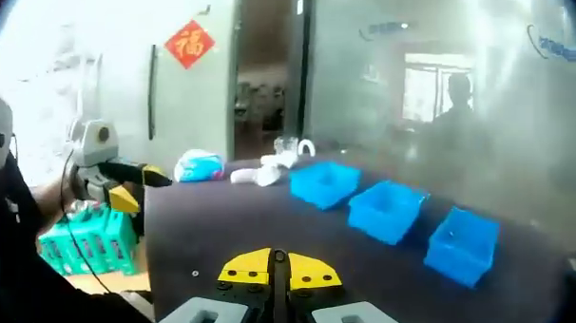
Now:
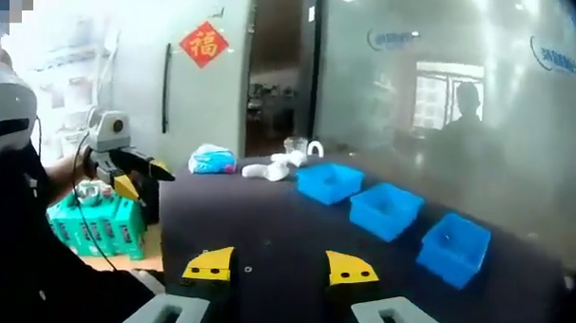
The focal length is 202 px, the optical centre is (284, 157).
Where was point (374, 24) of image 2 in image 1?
[364, 16]
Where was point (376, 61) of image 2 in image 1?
[366, 54]
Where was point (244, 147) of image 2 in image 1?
[233, 150]
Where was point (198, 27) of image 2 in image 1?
[183, 26]
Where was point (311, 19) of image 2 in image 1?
[299, 14]
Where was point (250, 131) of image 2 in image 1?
[238, 132]
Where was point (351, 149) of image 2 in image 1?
[342, 146]
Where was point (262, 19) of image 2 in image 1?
[249, 15]
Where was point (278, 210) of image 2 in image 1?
[272, 216]
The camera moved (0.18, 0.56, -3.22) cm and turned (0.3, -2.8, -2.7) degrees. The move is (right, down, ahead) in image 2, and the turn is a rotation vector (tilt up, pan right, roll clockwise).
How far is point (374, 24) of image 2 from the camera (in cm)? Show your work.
In image 1: (364, 16)
Lens distortion: too large to triangulate
Depth ≈ 60.2 cm
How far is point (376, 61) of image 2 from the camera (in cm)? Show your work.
In image 1: (366, 54)
Lens distortion: too large to triangulate
Depth ≈ 64.2 cm
